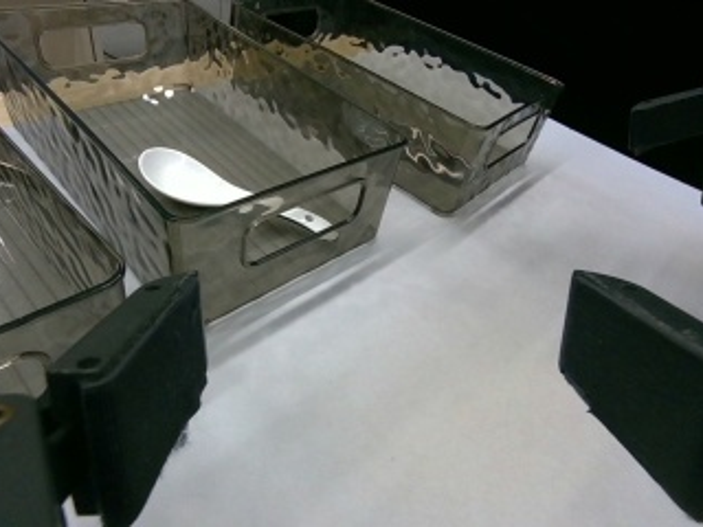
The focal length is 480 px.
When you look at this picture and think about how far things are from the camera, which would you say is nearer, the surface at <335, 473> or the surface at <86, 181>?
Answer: The surface at <335, 473>
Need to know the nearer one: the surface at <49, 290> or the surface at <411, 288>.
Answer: The surface at <49, 290>
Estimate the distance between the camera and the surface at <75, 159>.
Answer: 26.5cm
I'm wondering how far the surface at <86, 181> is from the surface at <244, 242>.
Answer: 11.0cm
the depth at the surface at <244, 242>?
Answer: 23.1cm
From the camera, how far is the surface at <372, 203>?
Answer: 29.5cm
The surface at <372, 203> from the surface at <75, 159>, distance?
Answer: 17.2cm
